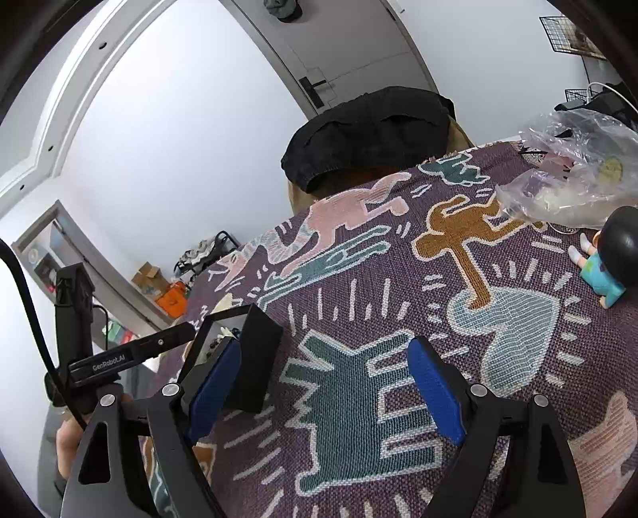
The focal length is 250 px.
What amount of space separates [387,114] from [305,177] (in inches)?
10.57

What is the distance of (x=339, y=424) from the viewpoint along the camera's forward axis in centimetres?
18.9

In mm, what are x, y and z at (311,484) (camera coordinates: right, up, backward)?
(-10, -179, -152)

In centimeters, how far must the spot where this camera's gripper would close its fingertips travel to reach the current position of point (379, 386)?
10.6

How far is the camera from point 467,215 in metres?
0.277

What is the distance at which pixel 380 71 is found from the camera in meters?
1.127

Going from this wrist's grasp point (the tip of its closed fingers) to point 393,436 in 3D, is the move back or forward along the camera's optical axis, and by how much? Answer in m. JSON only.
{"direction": "forward", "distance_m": 0.029}

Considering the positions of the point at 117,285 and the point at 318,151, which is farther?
the point at 117,285

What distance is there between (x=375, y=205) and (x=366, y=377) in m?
0.301

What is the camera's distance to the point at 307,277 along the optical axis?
0.366 m

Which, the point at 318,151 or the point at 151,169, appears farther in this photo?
the point at 151,169

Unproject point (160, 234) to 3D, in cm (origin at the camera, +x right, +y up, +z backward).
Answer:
(-150.8, 37.6, -191.0)

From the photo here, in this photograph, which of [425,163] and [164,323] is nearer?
[425,163]

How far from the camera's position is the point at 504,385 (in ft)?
0.448

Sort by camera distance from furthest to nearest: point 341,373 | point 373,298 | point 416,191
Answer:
point 416,191 → point 373,298 → point 341,373

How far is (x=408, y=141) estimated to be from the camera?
49.8 centimetres

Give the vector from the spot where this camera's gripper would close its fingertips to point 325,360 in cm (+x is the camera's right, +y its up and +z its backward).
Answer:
(0.2, -5.4, -11.8)

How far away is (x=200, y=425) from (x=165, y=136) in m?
2.030

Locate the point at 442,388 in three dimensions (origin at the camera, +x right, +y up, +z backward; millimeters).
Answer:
(41, -39, -71)

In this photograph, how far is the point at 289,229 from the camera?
0.486 metres

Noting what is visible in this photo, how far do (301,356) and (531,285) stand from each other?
25.7cm

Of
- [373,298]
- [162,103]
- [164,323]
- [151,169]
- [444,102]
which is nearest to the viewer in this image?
[373,298]

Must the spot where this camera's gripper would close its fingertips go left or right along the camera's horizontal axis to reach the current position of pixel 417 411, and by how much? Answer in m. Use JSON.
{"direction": "right", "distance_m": 0.074}

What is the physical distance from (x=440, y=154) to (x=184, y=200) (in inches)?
74.70

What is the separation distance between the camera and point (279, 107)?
4.299 ft

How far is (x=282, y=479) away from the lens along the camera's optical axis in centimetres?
16.6

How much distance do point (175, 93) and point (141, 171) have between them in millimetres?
730
